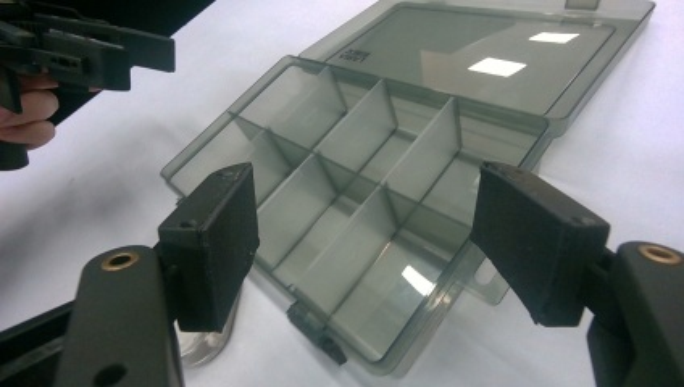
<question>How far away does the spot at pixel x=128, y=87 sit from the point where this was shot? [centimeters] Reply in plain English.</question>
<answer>The spot at pixel x=128, y=87 appears at a camera distance of 20.1cm.</answer>
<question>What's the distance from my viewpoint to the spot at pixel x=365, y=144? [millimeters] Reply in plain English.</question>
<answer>The spot at pixel x=365, y=144 sits 225mm from the camera.</answer>
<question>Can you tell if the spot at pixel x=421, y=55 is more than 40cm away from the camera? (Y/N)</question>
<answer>N.</answer>
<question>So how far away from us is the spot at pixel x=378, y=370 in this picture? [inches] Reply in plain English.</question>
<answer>Relative to the camera, the spot at pixel x=378, y=370 sits at a depth of 4.8in.</answer>
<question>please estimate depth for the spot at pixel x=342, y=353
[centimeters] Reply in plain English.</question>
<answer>The camera is separated from the spot at pixel x=342, y=353 by 15.7cm.</answer>
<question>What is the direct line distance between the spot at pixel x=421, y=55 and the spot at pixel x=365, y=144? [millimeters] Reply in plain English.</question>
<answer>Taking depth into account, the spot at pixel x=421, y=55 and the spot at pixel x=365, y=144 are 108mm apart.</answer>
